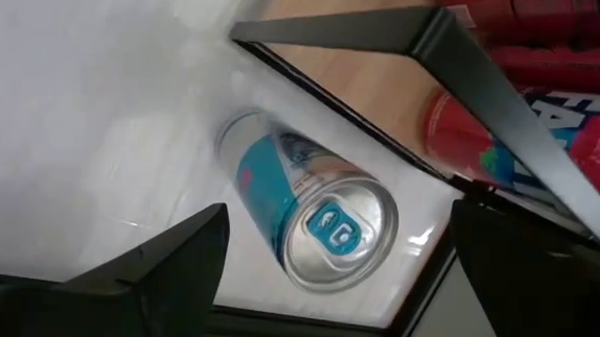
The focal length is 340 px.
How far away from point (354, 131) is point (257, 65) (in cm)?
9.7

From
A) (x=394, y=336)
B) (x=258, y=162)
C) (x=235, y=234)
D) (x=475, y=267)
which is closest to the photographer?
(x=475, y=267)

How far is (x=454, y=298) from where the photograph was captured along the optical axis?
1.289 feet

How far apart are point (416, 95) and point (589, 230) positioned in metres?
0.15

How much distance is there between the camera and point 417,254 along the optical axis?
1.177 feet

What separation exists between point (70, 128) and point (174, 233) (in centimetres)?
15.4

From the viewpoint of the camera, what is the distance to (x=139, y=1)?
0.623ft

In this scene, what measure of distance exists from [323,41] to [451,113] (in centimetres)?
15.1

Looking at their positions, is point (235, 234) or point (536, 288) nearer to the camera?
point (536, 288)

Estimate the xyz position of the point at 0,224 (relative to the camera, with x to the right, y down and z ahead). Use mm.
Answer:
(-172, 32, 196)

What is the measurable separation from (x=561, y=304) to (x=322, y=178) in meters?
0.08

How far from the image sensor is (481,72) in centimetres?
7.0

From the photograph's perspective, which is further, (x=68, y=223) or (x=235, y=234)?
(x=235, y=234)

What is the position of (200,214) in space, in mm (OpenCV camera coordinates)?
(-29, 13, 98)

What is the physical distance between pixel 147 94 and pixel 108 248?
106mm

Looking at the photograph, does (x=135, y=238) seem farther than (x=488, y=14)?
Yes

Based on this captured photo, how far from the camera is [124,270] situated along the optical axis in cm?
6.6

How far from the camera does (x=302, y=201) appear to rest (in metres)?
0.12

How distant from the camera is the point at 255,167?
0.16 m

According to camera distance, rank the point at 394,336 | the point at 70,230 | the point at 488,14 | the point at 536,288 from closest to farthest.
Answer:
the point at 536,288 < the point at 488,14 < the point at 70,230 < the point at 394,336

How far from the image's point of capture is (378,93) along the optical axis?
0.740 ft

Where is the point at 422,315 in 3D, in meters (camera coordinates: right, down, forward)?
(0.137, 0.164, 0.377)

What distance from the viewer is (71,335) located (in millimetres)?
50
